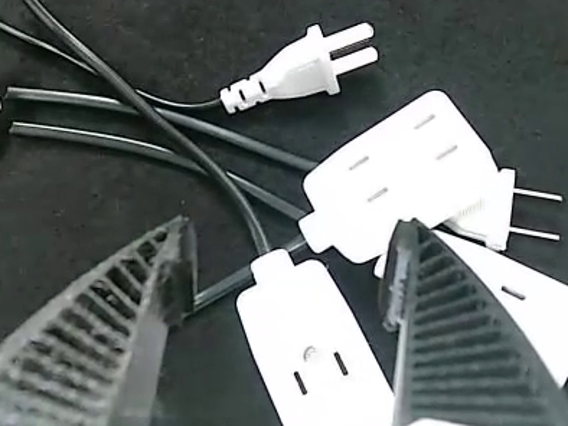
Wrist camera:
Operator: In this picture, how far from the camera is the plug @ (503,209), in mm? A rough figure will do.
Robot: 199 mm.
Operator: Where along the depth axis is the wider socket @ (400,171), counting from the camera, in mm? A rough figure will do.
Robot: It's 183 mm away.
Operator: Compute the norm of the vector from the plug @ (503,209) to the wider socket @ (400,171). Measure in mm. A rough figure will do.
Robot: About 37 mm.
Operator: Range to the spot at pixel (260,7), in mm? A rough figure will do.
Robot: Estimated at 229 mm.
Operator: Under 300 mm from the camera, the spot at pixel (375,374)?
Robot: yes
Operator: How far do you reckon the spot at pixel (42,41) is from the spot at pixel (41,196), in mm? A rough figure will do.
Robot: They're about 57 mm apart.
Operator: When you look at this photo, can you tell me which of the two, the spot at pixel (142,311) or the spot at pixel (322,64), is positioned farther away from the camera that took it?
Robot: The spot at pixel (322,64).
